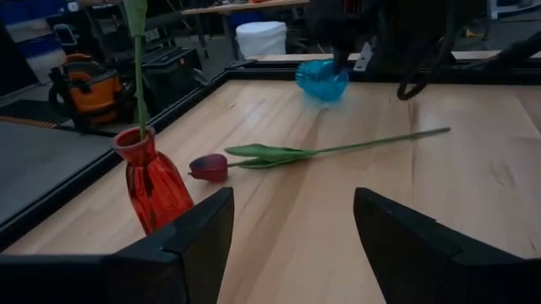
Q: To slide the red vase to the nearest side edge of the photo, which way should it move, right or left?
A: left
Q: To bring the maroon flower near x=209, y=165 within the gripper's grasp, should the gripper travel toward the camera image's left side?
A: yes
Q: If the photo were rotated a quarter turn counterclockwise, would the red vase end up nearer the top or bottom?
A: bottom
